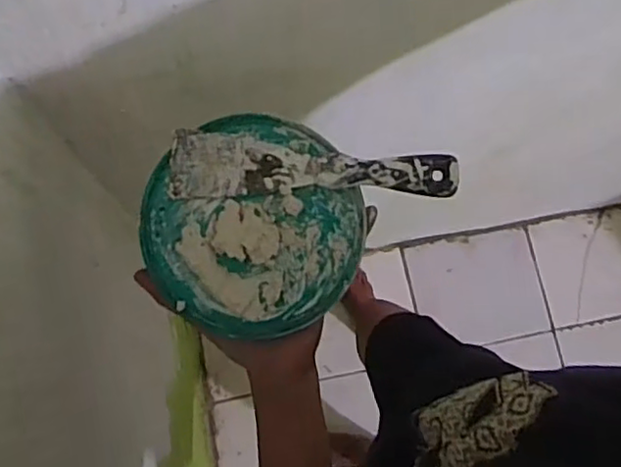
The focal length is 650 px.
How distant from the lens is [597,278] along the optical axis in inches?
60.55

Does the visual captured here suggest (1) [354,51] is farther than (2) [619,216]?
No

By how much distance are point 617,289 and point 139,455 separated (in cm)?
123.0

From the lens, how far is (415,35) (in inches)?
19.47

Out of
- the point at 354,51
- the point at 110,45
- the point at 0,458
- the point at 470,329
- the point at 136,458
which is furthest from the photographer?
the point at 470,329

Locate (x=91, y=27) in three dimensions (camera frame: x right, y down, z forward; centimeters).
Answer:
(-14.2, -13.3, 42.1)

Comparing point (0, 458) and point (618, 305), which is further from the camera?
point (618, 305)

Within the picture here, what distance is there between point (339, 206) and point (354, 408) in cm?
93.8

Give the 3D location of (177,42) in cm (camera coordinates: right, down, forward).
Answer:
(-9.4, -13.5, 46.1)

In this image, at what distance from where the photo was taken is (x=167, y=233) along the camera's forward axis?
0.467 metres

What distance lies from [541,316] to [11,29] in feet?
4.437

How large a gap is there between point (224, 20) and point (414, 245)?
112.6 centimetres

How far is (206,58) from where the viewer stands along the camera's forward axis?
1.599 feet

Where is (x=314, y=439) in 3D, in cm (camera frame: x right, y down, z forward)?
(0.3, 15.2, 48.2)

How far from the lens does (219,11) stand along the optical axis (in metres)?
0.428

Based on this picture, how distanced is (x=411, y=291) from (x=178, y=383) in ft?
1.998

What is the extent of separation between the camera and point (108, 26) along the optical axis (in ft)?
1.387

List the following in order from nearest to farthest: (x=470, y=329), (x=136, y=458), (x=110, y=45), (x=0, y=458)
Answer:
(x=0, y=458)
(x=110, y=45)
(x=136, y=458)
(x=470, y=329)

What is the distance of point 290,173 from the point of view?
467 mm

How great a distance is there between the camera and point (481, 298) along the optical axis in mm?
1491

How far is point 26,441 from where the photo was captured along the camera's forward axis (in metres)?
0.430

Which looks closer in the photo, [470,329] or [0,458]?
[0,458]

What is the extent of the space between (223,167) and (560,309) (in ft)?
4.089
